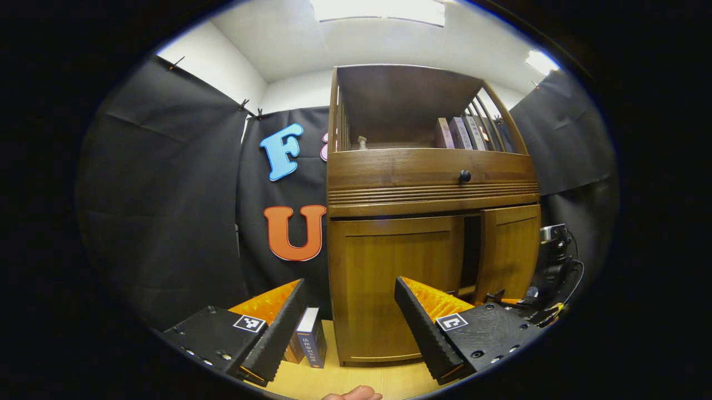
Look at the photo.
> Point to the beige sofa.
beige sofa not visible
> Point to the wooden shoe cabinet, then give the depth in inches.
(428, 166), 12.8 inches
